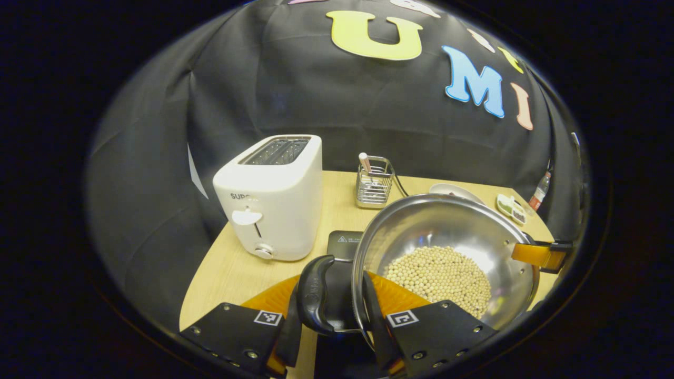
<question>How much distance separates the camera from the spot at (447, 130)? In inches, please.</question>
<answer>19.2 inches</answer>
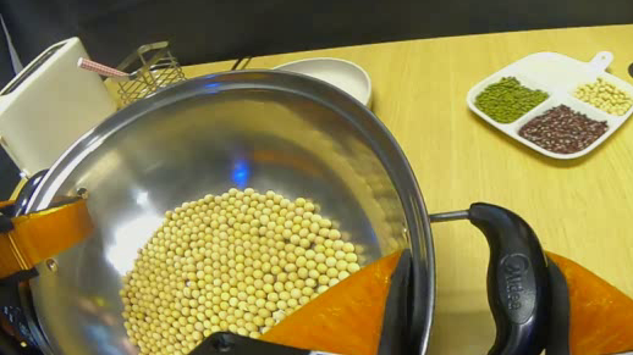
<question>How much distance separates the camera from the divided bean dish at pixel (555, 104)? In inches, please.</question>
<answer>13.2 inches</answer>
